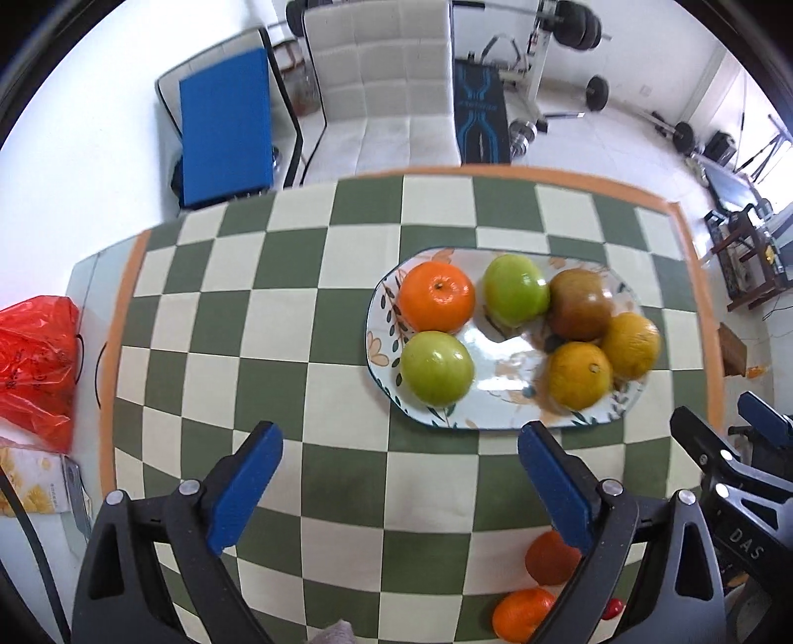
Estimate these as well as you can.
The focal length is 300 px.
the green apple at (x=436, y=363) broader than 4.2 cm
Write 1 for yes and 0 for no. 1
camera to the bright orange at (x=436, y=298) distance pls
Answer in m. 0.224 m
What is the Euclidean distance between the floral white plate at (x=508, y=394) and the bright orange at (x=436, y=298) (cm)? 10.6 cm
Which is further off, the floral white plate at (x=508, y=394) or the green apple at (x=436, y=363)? The floral white plate
